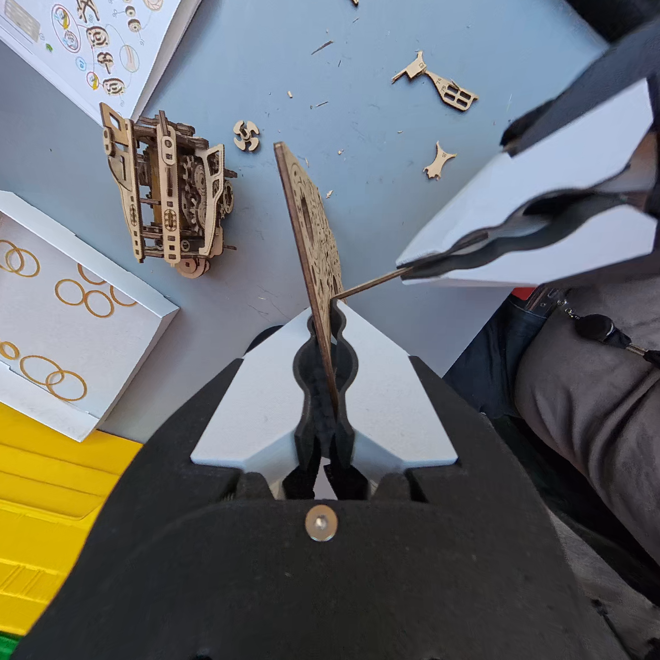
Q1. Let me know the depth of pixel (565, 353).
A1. About 13.9 in.

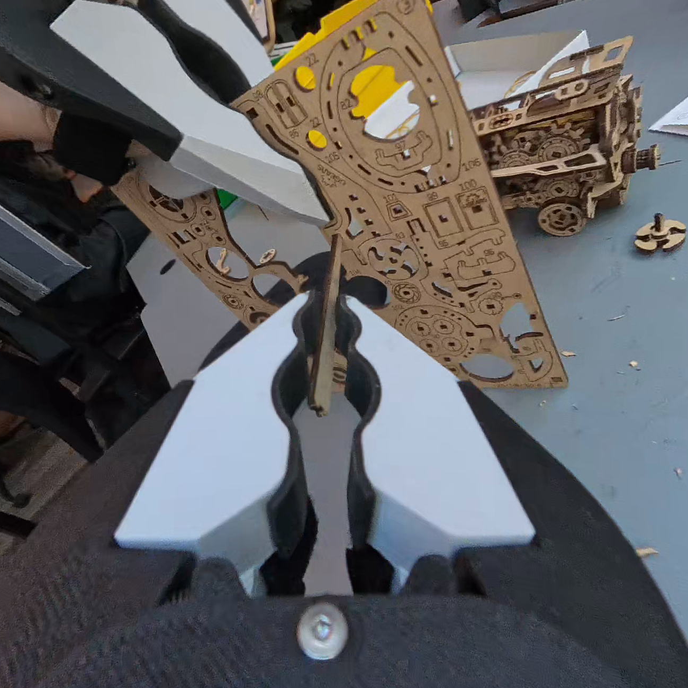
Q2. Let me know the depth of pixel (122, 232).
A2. About 34.6 in.

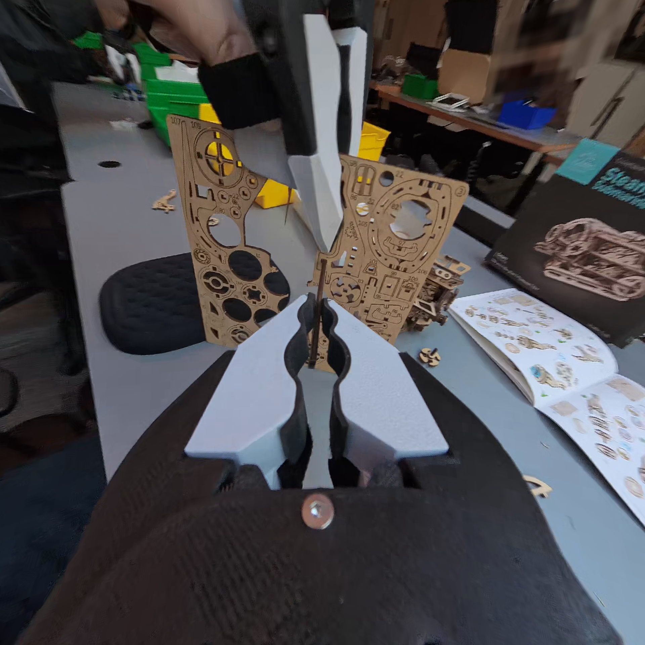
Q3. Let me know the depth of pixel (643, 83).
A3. About 109.6 in.

